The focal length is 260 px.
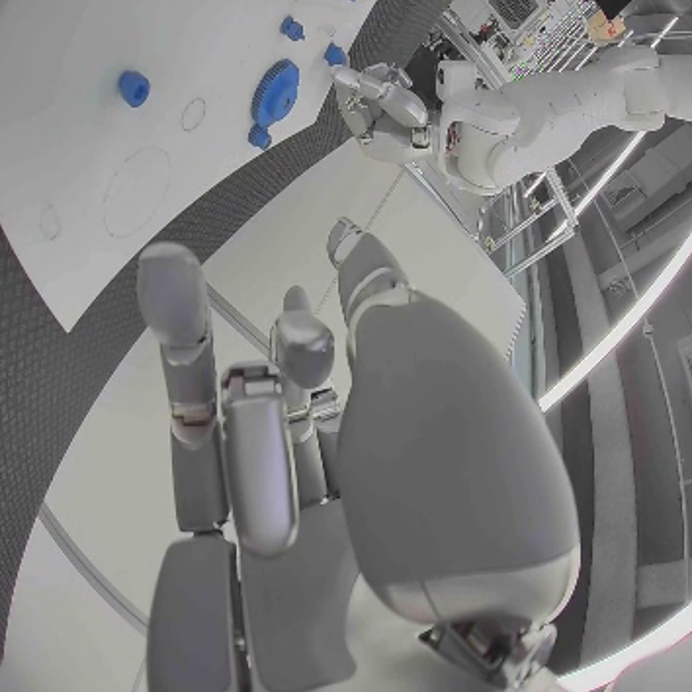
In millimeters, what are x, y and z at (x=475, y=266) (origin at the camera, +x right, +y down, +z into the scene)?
(697, -344, 1289)

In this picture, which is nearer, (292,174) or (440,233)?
(292,174)

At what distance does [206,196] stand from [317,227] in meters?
0.954

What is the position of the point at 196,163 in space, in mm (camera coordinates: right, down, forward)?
(-141, -133, 202)

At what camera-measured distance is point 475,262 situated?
128.6cm

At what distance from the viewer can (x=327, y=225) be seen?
3.869 ft

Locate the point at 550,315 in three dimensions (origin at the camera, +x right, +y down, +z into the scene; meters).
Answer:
(2.345, -0.277, 2.461)

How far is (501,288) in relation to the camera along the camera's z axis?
1316 mm

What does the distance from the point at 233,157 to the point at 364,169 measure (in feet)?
3.707

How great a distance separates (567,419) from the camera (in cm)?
187.9

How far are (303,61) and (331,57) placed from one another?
1.68 inches

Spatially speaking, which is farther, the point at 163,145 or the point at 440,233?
the point at 440,233

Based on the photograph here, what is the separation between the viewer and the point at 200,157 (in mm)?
202

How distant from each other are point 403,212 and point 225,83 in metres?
1.212

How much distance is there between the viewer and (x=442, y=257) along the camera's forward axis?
1.280m

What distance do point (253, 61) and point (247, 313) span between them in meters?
0.959

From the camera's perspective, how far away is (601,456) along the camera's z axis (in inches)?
57.47

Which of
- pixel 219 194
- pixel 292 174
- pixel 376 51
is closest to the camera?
pixel 219 194

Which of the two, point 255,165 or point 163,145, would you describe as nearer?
point 163,145

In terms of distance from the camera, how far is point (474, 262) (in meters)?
1.285

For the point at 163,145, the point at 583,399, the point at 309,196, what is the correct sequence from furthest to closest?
1. the point at 583,399
2. the point at 309,196
3. the point at 163,145

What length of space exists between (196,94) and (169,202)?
0.283 feet

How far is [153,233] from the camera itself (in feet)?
0.673
